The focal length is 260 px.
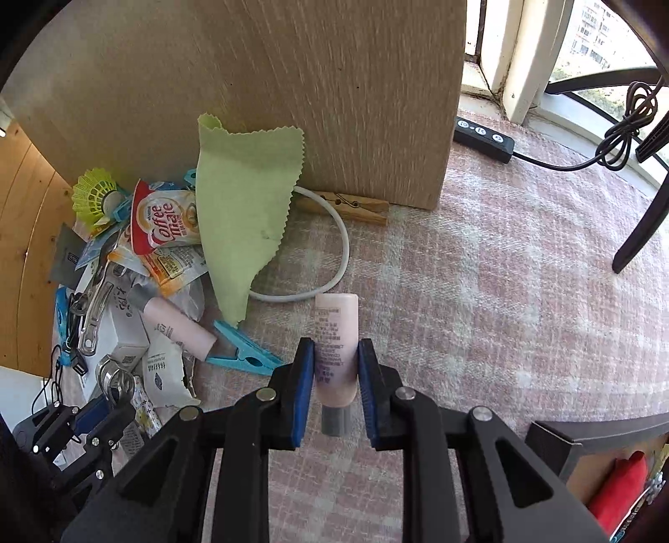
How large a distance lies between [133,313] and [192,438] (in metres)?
0.183

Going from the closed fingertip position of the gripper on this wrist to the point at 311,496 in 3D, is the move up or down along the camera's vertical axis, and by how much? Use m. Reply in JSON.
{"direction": "down", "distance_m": 0.109}

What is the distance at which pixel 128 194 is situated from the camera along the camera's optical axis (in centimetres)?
18.0

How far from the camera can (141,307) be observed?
0.136 meters

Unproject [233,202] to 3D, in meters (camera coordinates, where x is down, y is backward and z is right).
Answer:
(-0.046, -0.142, -0.061)

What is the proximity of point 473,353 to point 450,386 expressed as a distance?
0.074 feet

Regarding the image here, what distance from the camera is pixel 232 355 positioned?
0.496 feet

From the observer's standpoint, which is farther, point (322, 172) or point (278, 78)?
point (322, 172)

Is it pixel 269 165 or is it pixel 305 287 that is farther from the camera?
pixel 305 287

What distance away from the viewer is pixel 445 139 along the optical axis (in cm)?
10.0

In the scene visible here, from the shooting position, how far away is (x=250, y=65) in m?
0.083

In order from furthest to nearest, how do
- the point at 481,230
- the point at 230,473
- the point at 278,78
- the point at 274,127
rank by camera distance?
the point at 481,230 → the point at 274,127 → the point at 278,78 → the point at 230,473

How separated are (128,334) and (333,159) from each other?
0.199m

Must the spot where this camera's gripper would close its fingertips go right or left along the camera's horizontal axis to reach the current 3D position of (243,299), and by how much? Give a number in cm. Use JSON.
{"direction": "left", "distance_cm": 5.5}

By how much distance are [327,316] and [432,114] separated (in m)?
0.102

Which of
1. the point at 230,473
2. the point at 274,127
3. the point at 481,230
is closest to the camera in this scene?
the point at 230,473

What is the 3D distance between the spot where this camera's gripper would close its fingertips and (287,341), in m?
0.038

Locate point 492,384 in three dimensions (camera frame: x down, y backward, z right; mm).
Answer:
(62, -121, 92)

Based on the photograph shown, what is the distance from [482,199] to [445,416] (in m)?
0.138

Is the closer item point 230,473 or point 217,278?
point 230,473

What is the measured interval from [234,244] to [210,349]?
71mm

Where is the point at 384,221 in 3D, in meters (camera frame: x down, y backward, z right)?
(-0.034, -0.148, 0.029)

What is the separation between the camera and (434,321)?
13.7cm

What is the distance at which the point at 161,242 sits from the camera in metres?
0.135

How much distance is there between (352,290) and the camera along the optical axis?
5.94 inches

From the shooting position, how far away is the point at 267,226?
0.150 m

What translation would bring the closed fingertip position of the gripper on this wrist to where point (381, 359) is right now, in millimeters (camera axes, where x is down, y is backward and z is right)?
(9, -10, 25)
